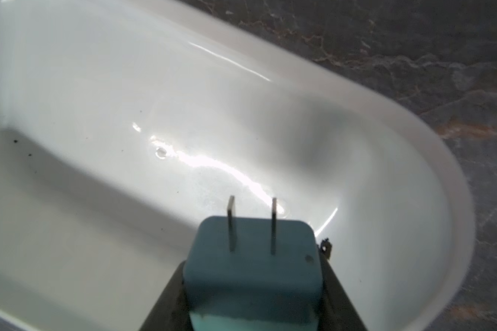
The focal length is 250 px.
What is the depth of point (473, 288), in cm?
14.8
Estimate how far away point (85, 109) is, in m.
0.154
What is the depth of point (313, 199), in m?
0.144
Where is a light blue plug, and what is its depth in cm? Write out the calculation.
Position in the image: (253, 271)
Edges: (184, 289), (323, 289)
Apparent size = 323 − 184 = 139 px
Physical size ≈ 4.1 cm
Depth = focal length × physical size ÷ apparent size = 250 × 4.1 ÷ 139 = 7.4 cm
